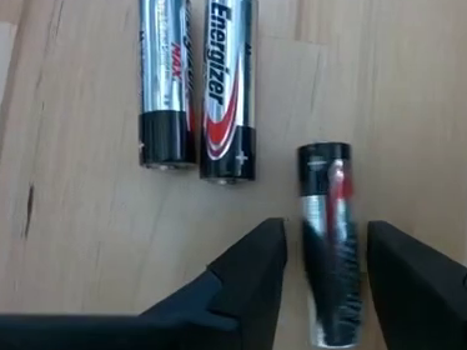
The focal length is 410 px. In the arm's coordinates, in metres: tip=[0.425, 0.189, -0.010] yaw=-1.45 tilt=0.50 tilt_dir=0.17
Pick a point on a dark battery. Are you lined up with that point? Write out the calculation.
Dark battery: pixel (232, 8)
Spot straight below the gripper: (328, 240)
Offset right in the picture ≈ -0.022 m
Offset up in the picture ≈ 0.050 m
Picture right, in the arm's axes = (cos(yaw), sin(yaw)) = (cos(-1.45), sin(-1.45)) = (0.121, -0.993)
Picture up, in the arm's axes = (-sin(yaw), cos(yaw)) = (0.993, 0.121)
Move = offset right × picture right + offset up × picture up = -0.022 × (0.121, -0.993) + 0.050 × (0.993, 0.121) = (0.047, 0.028) m
Goal = tip + move = (0.425, 0.189) + (0.047, 0.028) = (0.472, 0.217) m
Length of the move = √(0.047² + 0.028²) = 0.055 m
Lined up (within 0.02 m)? 0.055 ≥ 0.02, so no
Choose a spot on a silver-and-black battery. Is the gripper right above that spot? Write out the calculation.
Silver-and-black battery: pixel (325, 158)
Spot straight below the gripper: (328, 240)
Offset right in the picture ≈ -0.002 m
Offset up in the picture ≈ 0.017 m
Picture right, in the arm's axes = (cos(yaw), sin(yaw)) = (cos(-1.45), sin(-1.45)) = (0.121, -0.993)
Picture up, in the arm's axes = (-sin(yaw), cos(yaw)) = (0.993, 0.121)
Move = offset right × picture right + offset up × picture up = -0.002 × (0.121, -0.993) + 0.017 × (0.993, 0.121) = (0.017, 0.004) m
Goal = tip + move = (0.425, 0.189) + (0.017, 0.004) = (0.442, 0.193) m
Length of the move = √(0.017² + 0.004²) = 0.017 m
Lined up (within 0.02 m)? 0.017 < 0.02, so yes
